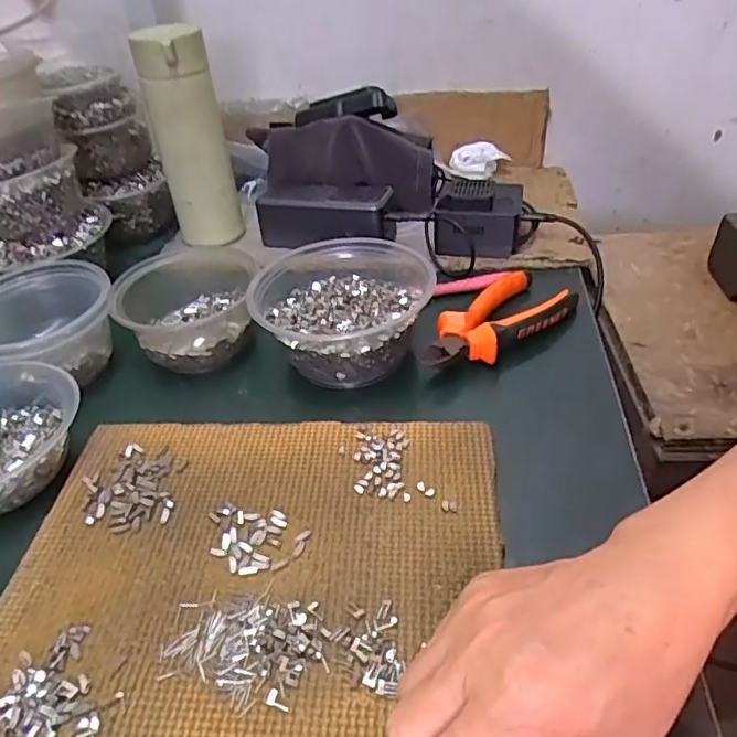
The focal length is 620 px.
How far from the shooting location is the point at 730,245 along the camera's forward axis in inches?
21.23

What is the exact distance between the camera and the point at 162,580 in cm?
33.6

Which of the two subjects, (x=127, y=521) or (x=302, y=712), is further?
(x=127, y=521)

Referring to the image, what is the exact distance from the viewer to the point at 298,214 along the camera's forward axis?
592mm

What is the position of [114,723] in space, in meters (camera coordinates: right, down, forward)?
(-0.114, 0.159, 0.280)

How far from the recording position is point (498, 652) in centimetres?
21.9

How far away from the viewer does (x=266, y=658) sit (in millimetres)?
294

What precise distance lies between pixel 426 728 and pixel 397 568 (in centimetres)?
11.0

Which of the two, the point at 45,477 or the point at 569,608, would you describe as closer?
the point at 569,608

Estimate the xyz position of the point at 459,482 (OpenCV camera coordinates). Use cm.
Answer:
(5.4, 6.7, 36.7)

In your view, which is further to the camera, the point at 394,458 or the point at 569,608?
the point at 394,458

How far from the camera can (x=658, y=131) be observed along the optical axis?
2.202 ft

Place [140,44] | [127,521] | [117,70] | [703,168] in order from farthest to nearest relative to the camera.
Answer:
[703,168] > [117,70] > [140,44] > [127,521]

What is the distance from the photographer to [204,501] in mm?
372

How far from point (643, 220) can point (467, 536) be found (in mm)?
580

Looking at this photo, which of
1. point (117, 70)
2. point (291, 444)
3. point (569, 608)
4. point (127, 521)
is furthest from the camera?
point (117, 70)

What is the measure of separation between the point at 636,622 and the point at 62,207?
1.738 ft

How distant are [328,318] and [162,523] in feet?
0.647

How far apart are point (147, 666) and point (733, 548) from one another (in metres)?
0.264

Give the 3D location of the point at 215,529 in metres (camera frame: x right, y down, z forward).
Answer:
(-0.087, 0.092, 0.356)

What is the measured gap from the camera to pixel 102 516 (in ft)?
1.212

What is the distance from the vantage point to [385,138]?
626 mm

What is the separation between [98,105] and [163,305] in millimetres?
208
